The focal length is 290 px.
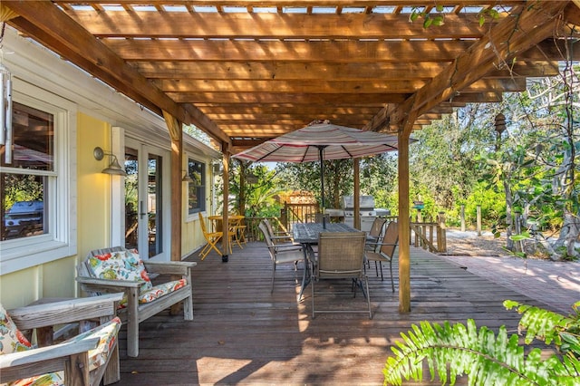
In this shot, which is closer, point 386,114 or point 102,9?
point 102,9

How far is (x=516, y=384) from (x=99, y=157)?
400 centimetres

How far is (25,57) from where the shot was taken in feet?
6.99

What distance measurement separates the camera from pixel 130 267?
3.07 metres

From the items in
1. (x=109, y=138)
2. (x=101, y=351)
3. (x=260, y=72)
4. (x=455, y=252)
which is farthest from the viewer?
(x=455, y=252)

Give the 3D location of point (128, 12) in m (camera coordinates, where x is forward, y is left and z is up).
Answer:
(2.14, 1.20, 1.34)

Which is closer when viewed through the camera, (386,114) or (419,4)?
(419,4)

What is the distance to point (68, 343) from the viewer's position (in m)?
1.51

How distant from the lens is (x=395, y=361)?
152 centimetres

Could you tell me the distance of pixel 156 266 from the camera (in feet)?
10.6

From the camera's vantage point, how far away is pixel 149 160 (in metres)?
4.92

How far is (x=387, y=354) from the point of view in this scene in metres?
2.47

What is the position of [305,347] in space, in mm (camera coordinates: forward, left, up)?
(2580, -141, -1377)

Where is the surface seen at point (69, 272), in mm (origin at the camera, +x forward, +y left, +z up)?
(2936, 2238, -804)

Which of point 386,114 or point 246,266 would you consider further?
point 246,266

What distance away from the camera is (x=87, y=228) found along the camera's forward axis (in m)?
3.24

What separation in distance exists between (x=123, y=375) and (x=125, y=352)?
1.13 ft

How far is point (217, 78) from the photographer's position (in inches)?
115

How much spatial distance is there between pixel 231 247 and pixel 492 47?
6198 millimetres

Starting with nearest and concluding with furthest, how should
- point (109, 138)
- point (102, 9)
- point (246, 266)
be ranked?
point (102, 9) < point (109, 138) < point (246, 266)

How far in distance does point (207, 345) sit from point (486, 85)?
13.3ft

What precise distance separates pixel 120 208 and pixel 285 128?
3436 mm

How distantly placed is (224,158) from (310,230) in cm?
297
